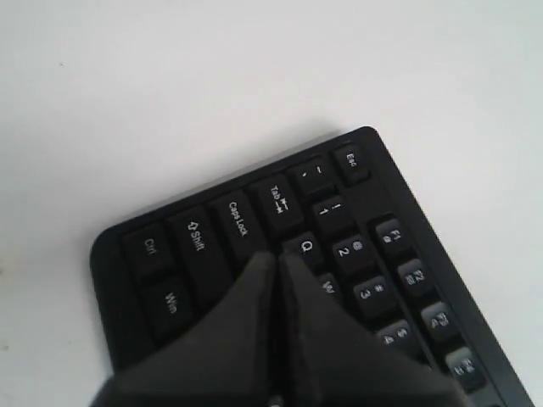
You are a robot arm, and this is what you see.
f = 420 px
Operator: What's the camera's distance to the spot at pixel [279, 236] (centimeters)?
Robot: about 17.5 centimeters
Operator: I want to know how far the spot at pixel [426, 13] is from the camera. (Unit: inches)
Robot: about 9.6 inches
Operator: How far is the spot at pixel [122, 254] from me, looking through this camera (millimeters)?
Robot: about 173 millimeters
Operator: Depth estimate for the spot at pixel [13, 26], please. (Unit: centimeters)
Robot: about 22.2 centimeters
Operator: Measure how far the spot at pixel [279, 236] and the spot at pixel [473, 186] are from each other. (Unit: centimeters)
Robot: about 10.6 centimeters
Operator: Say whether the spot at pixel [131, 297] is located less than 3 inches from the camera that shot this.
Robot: nope
